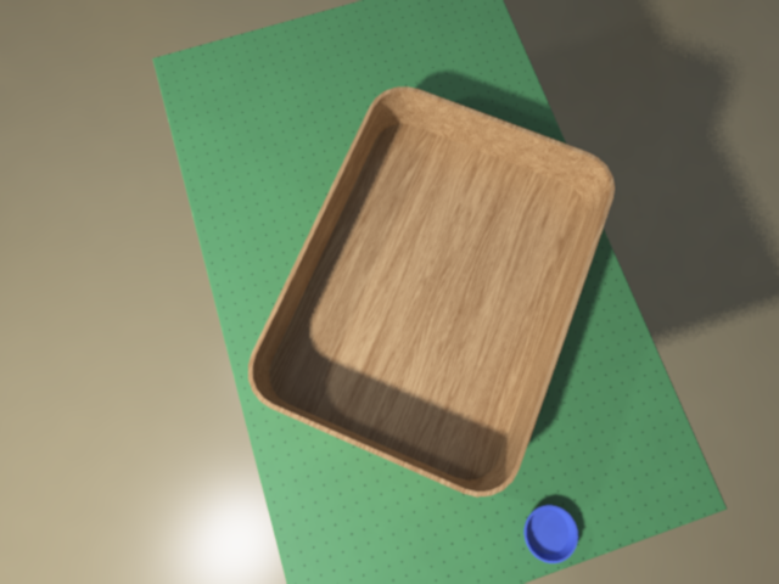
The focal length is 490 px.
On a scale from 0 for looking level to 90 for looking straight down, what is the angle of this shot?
Approx. 78°
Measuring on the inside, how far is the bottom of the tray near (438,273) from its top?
Approx. 7.4 cm
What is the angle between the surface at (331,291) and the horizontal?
Approx. 0°
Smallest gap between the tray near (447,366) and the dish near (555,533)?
Approx. 5.5 cm
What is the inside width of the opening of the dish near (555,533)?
Approx. 5.4 cm
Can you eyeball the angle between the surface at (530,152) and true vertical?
Approx. 0°
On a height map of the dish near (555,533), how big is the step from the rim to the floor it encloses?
Approx. 1.2 cm
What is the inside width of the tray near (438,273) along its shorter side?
Approx. 29.1 cm
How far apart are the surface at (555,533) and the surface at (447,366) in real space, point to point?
Approx. 21.9 cm
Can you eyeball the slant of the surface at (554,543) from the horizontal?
Approx. 0°
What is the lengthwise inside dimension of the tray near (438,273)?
Approx. 39.3 cm
